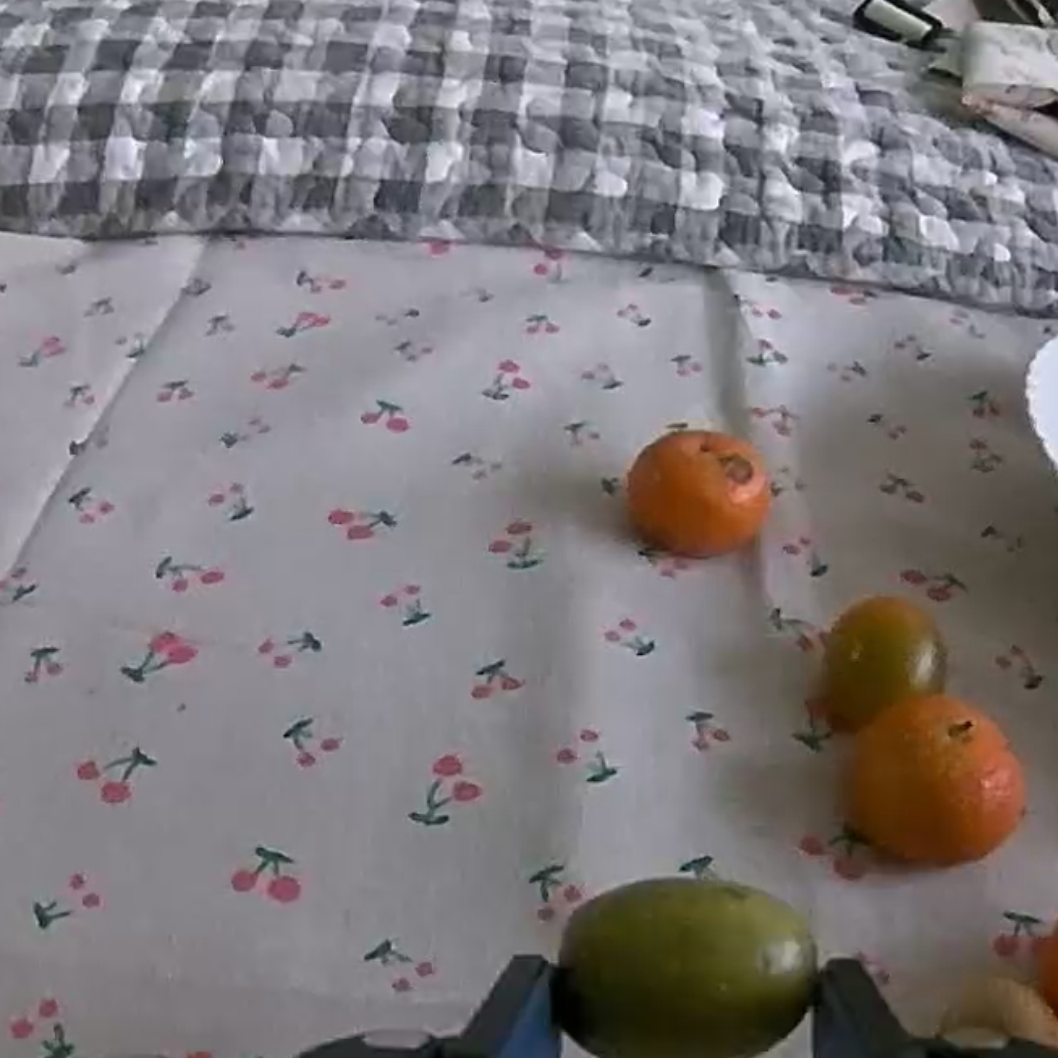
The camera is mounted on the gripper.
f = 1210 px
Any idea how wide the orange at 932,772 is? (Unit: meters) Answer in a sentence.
The real-world width of the orange at 932,772 is close to 0.038 meters.
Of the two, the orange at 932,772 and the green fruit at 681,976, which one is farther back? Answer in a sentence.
Checking the orange at 932,772 against the green fruit at 681,976, the farther from the camera turns out to be the orange.
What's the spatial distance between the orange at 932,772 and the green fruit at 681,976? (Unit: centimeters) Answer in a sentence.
In the real scene, the orange at 932,772 and the green fruit at 681,976 are separated by 11.6 centimeters, point to point.
